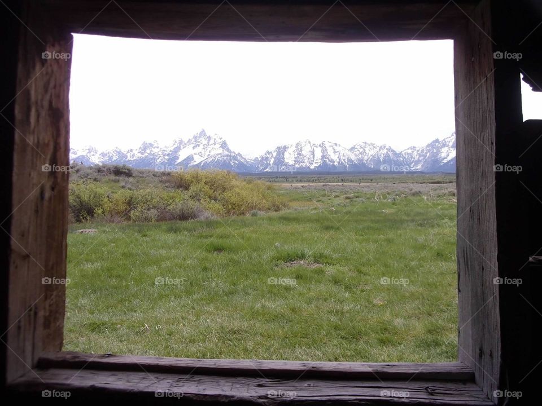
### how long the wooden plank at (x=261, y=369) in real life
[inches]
35.4 inches

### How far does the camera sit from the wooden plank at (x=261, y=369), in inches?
33.7 inches

